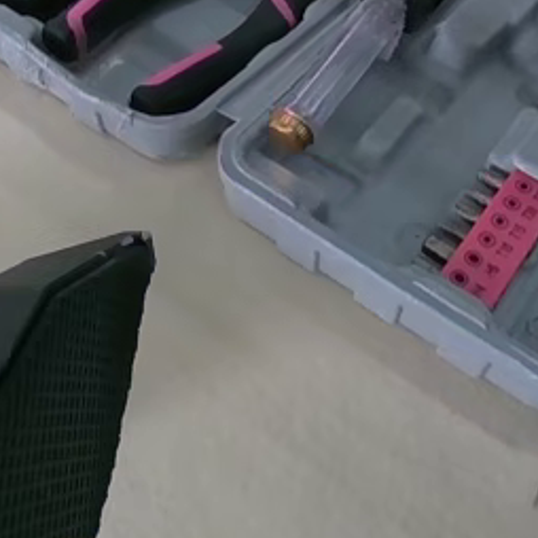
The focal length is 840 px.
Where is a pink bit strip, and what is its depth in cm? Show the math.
Position in the image: (486, 263)
Edges: (480, 221), (529, 254)
Span in pixels = sqrt((529 - 480)^2 + (254 - 221)^2) = 59 px
Real span: about 1.6 cm
Distance = focal length * real span / span in pixels = 840 * 1.6 / 59 = 22.8 cm
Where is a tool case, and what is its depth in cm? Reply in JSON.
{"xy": [452, 109], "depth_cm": 26.2}
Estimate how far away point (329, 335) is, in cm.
21.7
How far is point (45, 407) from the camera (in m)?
0.071
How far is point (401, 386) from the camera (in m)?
0.212
